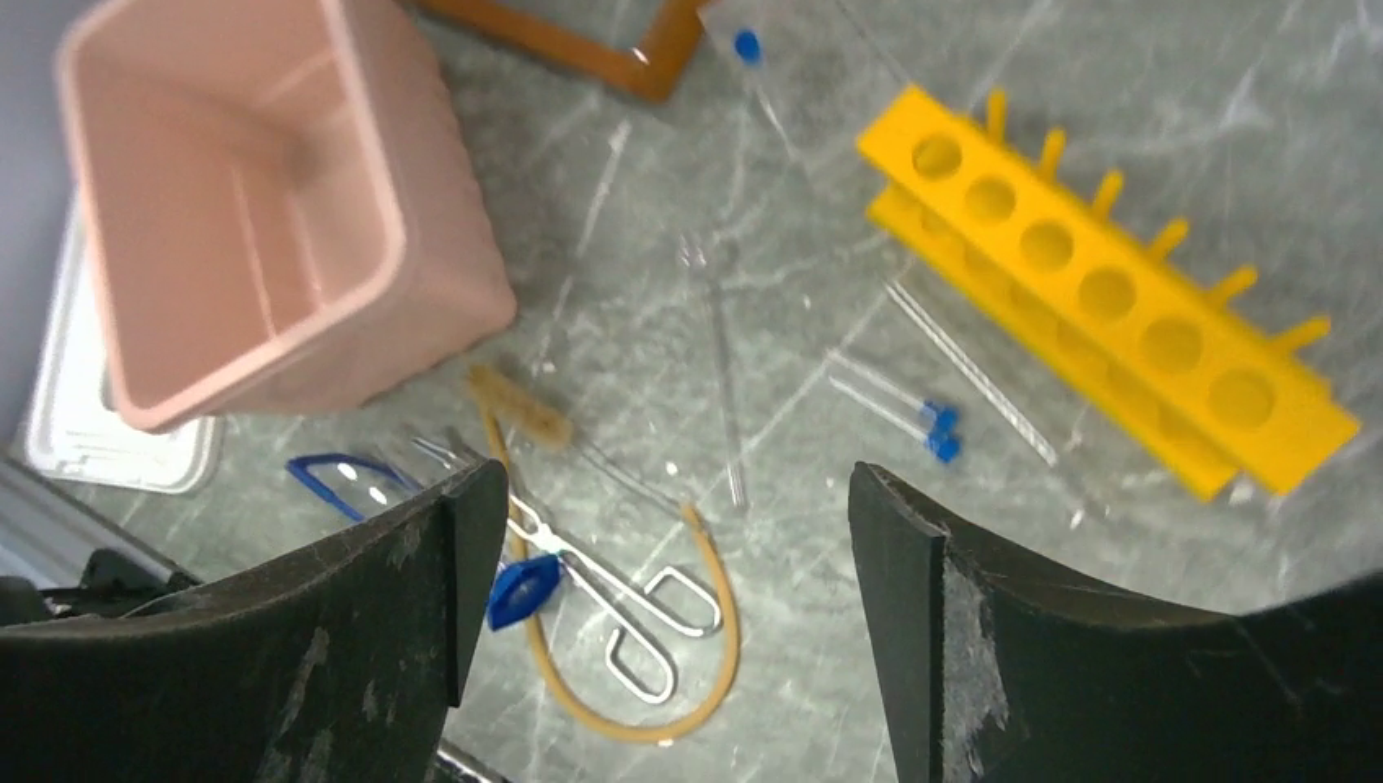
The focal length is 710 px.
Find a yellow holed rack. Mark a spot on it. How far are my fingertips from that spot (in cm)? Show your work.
Where the fingertips would meet: pixel (676, 477), depth ≈ 14.9 cm
Yellow holed rack: pixel (1202, 384), depth ≈ 27.9 cm
Ahead = object depth - fingertip depth = 27.9 - 14.9 = 13.0 cm
Right of the fingertips ≈ 20.4 cm
Down from the fingertips ≈ -2.0 cm
Distance = √(ahead² + right² + down²) = √(13.0² + 20.4² + (-2.0)²) = 24.3 cm
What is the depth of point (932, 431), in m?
0.388
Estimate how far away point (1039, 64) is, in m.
0.404
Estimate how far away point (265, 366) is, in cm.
36.9
